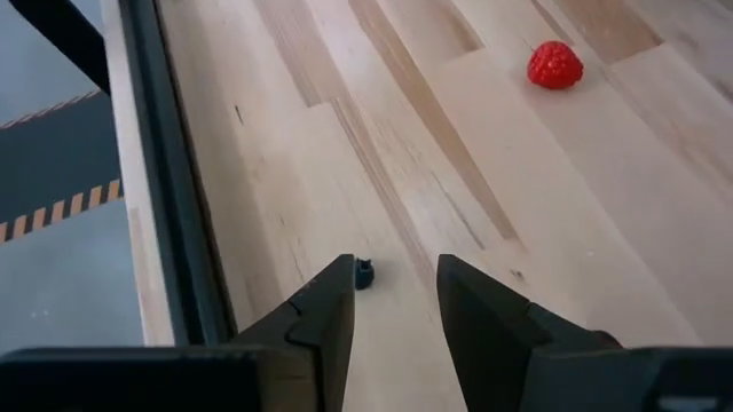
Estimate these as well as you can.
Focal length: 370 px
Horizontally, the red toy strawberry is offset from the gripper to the right.
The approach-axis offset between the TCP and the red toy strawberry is 113 millimeters.
